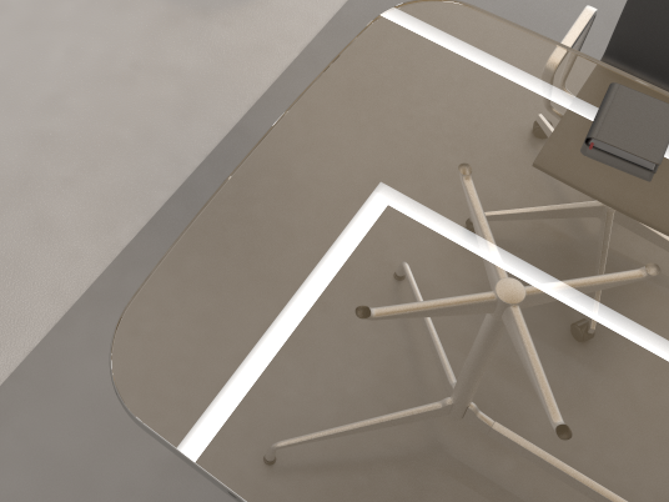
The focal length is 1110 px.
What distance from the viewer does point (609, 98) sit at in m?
2.52

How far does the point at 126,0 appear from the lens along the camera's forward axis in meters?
3.56

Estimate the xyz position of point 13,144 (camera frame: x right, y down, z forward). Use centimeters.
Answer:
(-95, -31, 320)

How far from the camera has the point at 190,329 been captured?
6.98 ft

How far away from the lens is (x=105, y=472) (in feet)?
8.87

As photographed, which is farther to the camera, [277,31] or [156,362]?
[277,31]

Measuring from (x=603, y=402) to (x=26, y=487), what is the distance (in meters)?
1.38

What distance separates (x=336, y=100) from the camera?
2475mm

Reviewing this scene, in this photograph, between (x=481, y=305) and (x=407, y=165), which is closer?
(x=481, y=305)

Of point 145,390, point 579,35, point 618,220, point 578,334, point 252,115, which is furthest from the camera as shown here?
point 252,115

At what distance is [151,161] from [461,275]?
128 centimetres

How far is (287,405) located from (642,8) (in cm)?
149

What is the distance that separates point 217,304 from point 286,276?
151 millimetres

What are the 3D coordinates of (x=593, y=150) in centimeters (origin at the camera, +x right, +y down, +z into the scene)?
(56, -22, 247)

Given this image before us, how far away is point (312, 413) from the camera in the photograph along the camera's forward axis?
6.77 ft

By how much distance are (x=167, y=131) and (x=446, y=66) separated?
1052 millimetres

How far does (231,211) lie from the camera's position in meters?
2.28

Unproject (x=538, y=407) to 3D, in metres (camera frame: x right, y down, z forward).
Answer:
(0.38, 0.29, 2.12)

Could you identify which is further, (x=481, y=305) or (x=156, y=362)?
(x=481, y=305)

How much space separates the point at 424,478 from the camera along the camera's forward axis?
2.02 metres

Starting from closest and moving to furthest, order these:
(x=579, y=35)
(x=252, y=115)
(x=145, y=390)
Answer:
1. (x=145, y=390)
2. (x=579, y=35)
3. (x=252, y=115)

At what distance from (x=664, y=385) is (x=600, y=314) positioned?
18cm

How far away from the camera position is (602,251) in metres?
2.33
